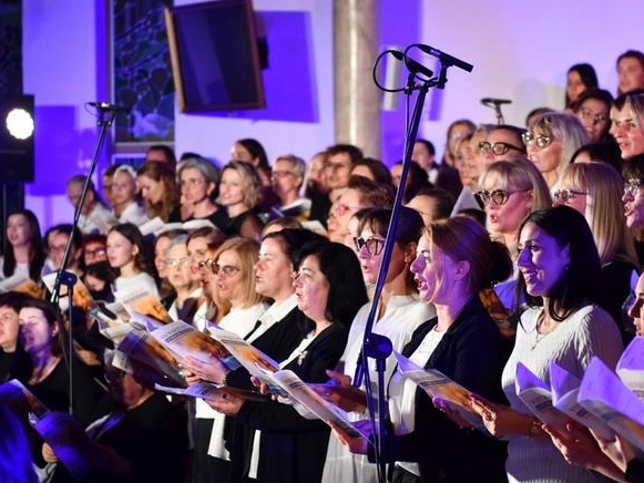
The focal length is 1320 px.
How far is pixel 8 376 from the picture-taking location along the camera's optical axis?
649 centimetres

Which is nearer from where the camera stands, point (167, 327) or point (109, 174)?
point (167, 327)

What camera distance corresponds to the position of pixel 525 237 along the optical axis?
3612 millimetres

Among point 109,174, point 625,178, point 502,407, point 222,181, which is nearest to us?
point 502,407

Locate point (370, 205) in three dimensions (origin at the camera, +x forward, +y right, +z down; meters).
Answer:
(5.44, 0.20, -0.15)

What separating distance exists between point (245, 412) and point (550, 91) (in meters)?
6.03

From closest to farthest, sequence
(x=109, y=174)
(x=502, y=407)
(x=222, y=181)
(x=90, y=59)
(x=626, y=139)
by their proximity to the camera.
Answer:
(x=502, y=407) → (x=626, y=139) → (x=222, y=181) → (x=109, y=174) → (x=90, y=59)

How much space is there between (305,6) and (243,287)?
6122 millimetres

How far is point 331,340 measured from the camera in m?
4.52

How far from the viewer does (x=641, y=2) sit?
9.58 metres

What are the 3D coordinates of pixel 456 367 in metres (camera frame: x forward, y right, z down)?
(3.74, 0.38, 0.36)

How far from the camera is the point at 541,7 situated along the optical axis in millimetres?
10065

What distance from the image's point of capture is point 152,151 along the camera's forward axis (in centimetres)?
938

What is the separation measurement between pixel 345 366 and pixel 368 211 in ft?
1.87

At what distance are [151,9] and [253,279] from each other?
22.7 ft

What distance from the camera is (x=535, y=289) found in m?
3.58

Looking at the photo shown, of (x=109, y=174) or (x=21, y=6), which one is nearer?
(x=109, y=174)

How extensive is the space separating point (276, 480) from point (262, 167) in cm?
405

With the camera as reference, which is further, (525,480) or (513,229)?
(513,229)

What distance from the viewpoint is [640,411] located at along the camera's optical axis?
8.27 ft

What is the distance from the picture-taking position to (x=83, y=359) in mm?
6342

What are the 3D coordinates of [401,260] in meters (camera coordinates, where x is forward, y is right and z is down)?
(4.40, 0.27, 0.07)

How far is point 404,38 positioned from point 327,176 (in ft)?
13.3
